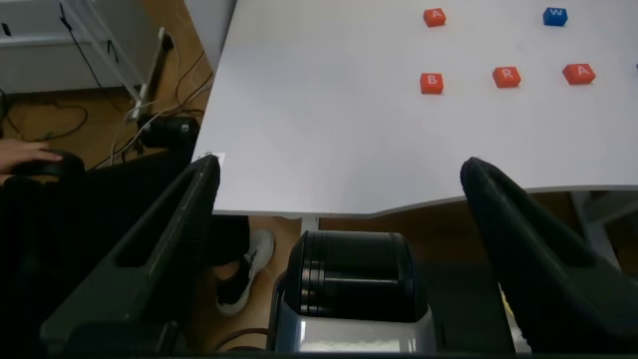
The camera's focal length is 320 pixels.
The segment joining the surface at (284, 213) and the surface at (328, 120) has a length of 16.2 cm.
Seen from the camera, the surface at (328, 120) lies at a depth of 48.5 cm.
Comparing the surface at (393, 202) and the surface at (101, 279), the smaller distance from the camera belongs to the surface at (101, 279).
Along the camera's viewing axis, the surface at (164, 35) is 164.0 cm out.
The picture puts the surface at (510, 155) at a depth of 44.0 cm.
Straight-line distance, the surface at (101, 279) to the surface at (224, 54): 56.9 cm.
